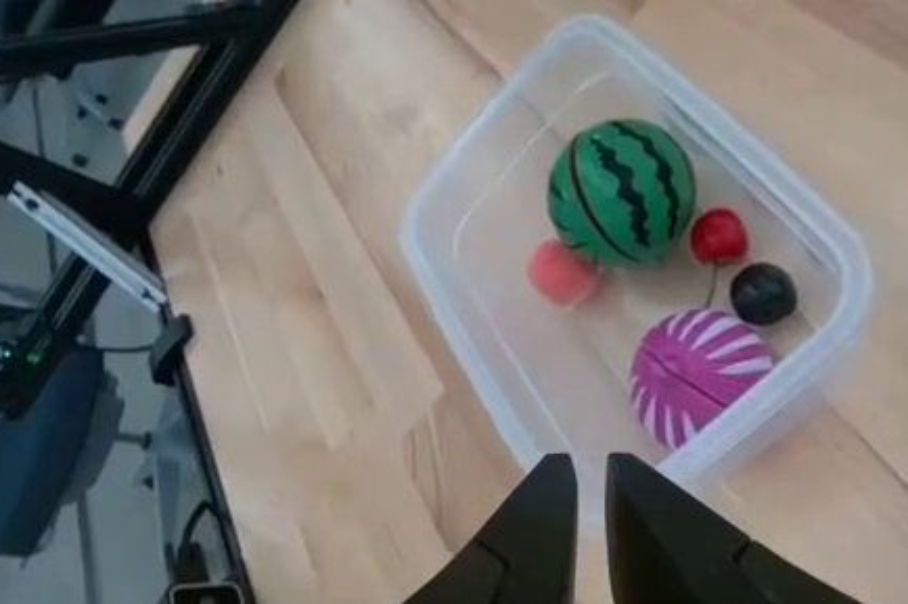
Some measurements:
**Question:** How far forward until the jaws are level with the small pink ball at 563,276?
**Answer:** around 21.0cm

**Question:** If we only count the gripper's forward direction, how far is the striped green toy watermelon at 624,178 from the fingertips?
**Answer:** around 17.5cm

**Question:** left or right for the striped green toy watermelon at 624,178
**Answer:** right

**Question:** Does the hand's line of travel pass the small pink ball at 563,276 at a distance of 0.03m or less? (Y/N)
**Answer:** Y

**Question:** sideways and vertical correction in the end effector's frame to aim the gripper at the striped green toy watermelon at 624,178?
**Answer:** right 2.3cm, up 3.1cm

